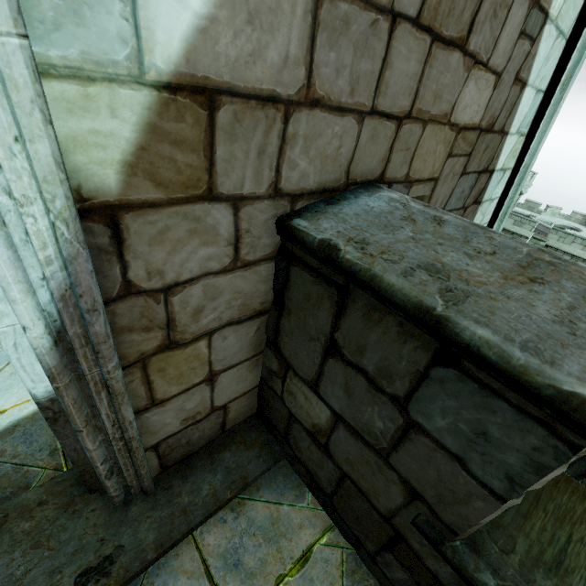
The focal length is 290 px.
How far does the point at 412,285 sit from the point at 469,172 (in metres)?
2.06

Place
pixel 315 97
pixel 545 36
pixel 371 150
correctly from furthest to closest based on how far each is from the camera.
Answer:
1. pixel 545 36
2. pixel 371 150
3. pixel 315 97

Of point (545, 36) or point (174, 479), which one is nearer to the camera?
point (174, 479)

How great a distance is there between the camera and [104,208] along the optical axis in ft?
2.77

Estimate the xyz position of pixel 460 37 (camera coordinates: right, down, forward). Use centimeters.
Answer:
(84, -128, 147)

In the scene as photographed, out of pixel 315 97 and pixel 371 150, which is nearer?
pixel 315 97

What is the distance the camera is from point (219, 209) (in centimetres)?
110

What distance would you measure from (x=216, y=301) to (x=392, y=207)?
3.04ft

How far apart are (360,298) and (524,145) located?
3149 mm

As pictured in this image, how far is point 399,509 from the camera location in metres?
1.29

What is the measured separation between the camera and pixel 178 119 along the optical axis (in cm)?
84

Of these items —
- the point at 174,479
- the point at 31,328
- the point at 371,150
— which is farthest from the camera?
the point at 174,479

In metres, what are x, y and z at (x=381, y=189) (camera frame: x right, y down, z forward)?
(0.46, -0.54, 1.52)

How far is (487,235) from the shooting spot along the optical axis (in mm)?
1200

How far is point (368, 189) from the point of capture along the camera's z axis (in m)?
1.53

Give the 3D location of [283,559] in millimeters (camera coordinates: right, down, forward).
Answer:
(-53, 1466, 1609)

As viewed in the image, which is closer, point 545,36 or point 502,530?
point 502,530

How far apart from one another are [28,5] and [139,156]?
32cm

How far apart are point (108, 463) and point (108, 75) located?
1.61 meters

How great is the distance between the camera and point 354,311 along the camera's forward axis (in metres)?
1.16

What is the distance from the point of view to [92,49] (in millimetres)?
664

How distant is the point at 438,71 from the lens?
148cm

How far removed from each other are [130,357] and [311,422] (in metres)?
1.00
